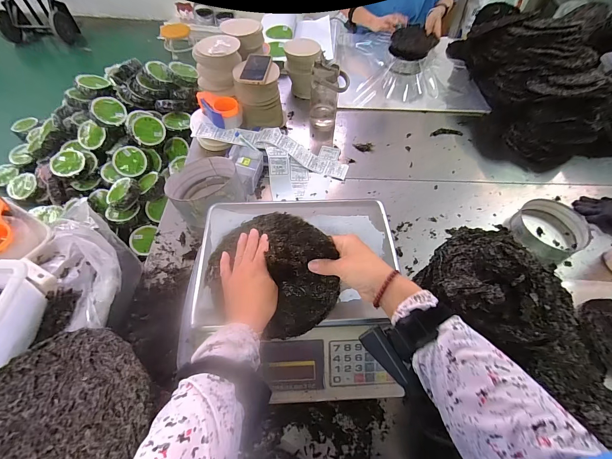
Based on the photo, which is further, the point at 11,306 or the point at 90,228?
the point at 90,228

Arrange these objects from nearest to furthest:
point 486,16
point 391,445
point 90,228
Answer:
point 391,445
point 90,228
point 486,16

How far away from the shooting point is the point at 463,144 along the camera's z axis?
1.164m

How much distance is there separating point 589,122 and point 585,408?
103.4 cm

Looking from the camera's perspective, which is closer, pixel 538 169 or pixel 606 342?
pixel 606 342

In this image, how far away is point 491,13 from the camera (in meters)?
1.427

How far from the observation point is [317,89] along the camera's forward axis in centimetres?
110.2

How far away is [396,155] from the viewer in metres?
1.090

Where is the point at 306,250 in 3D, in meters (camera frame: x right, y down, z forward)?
(0.001, 0.029, 0.403)

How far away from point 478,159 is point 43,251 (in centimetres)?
140.8

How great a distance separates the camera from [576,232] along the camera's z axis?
89.9 cm

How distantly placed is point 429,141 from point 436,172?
165 mm

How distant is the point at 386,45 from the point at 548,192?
97.6 centimetres

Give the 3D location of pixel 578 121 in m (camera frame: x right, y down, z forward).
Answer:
(0.937, -0.371, 1.014)

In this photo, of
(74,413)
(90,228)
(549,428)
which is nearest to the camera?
(549,428)

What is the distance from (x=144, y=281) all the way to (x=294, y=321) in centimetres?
53.7

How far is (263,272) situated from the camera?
0.413 metres

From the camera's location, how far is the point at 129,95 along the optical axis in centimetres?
168.5

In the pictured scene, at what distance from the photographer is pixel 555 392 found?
421 millimetres

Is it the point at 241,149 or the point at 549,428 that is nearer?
the point at 549,428

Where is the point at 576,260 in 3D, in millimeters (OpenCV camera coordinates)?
(799, 91, 871)

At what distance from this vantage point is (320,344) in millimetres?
460

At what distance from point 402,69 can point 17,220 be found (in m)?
1.447
